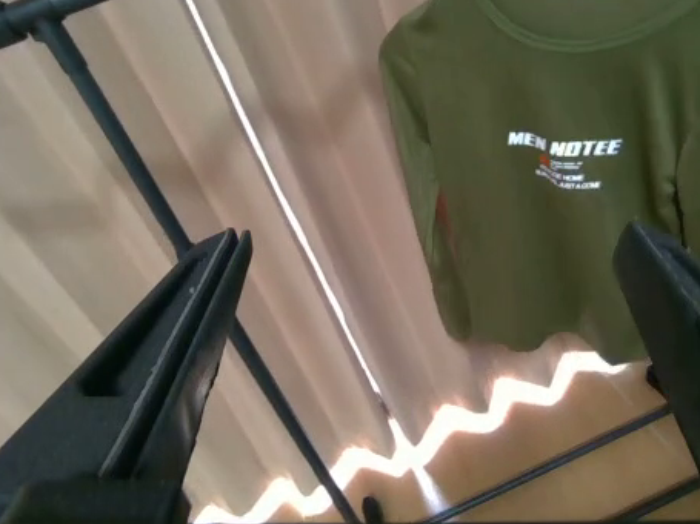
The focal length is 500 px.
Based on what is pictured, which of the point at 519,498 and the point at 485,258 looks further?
the point at 519,498

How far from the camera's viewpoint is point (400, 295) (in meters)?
0.90

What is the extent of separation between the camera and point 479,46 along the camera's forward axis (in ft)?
1.69

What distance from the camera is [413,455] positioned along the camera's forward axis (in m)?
1.08

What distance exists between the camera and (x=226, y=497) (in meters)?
1.13

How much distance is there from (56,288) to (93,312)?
2.56 inches

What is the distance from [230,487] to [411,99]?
3.020 feet

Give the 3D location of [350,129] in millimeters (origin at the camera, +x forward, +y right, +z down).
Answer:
(733, 1, -194)

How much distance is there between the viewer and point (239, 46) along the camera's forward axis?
2.129ft

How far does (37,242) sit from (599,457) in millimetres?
1079

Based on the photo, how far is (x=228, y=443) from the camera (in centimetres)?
103.2

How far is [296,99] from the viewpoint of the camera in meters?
0.70

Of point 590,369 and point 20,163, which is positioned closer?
point 20,163

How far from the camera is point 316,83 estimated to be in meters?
0.70

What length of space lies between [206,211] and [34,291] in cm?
29.7

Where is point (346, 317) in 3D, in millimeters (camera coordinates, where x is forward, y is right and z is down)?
(880, -4, 96)

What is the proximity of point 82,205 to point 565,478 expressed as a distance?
99.5 centimetres

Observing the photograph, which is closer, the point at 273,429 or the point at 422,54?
the point at 422,54

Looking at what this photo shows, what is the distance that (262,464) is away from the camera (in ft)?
3.52

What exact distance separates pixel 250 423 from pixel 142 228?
44.2 centimetres

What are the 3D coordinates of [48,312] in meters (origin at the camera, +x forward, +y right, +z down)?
(0.828, -0.475, 0.080)
